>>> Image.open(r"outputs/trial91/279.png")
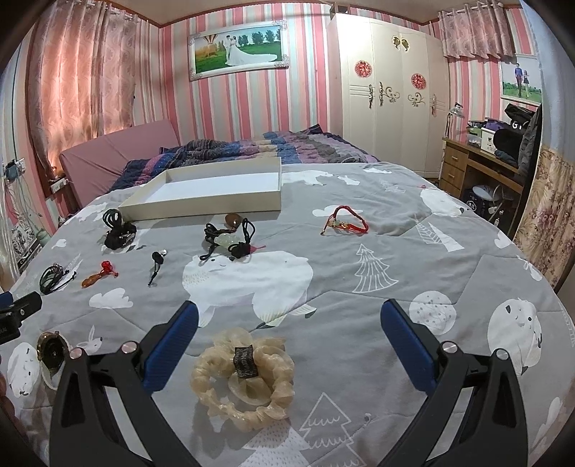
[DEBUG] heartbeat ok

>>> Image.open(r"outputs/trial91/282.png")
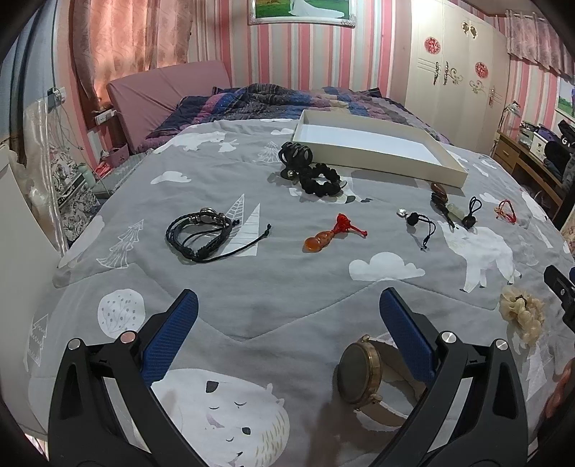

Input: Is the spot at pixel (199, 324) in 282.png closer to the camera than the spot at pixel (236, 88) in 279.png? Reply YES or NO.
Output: YES
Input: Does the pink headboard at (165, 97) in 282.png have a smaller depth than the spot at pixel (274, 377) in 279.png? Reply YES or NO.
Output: NO
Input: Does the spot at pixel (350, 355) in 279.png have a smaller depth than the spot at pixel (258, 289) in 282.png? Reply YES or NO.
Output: YES
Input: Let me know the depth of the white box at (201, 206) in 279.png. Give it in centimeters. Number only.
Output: 35.4
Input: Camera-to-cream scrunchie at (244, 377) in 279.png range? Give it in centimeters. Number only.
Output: 13.0
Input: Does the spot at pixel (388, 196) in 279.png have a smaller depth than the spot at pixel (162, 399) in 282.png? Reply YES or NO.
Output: NO
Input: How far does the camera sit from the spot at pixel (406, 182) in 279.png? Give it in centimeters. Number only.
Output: 46.4
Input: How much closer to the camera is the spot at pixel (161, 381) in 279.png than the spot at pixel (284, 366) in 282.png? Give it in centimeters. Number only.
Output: 7.3
